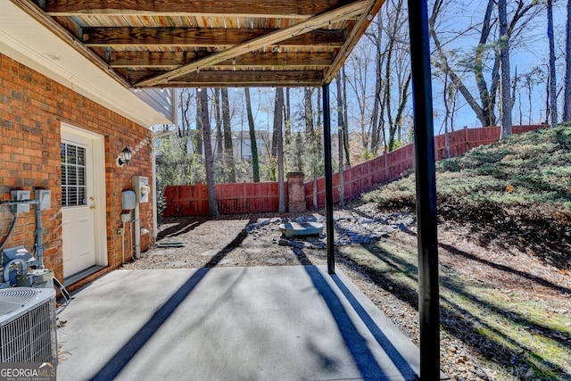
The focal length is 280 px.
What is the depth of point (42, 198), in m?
2.764
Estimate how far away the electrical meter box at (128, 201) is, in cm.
444.1
